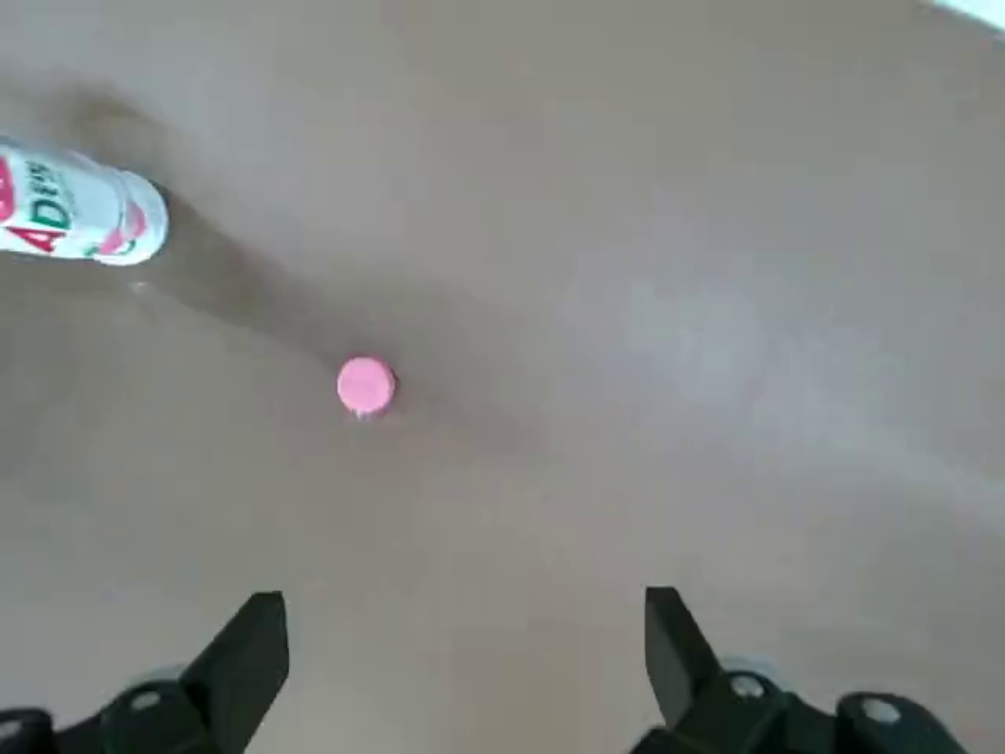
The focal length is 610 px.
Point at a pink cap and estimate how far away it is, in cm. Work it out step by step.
Pixel: (368, 384)
Opposite edges: (352, 358), (378, 410)
Apparent span = sqrt((378 - 352)^2 + (410 - 358)^2) = 58 px
Actual span: about 4.1 cm
Depth = focal length * actual span / apparent span = 610 * 4.1 / 58 = 43.1 cm
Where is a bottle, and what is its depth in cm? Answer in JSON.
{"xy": [68, 208], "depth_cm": 34.7}
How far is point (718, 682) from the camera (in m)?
0.098
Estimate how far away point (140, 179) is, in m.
0.421
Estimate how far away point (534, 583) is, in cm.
45.3
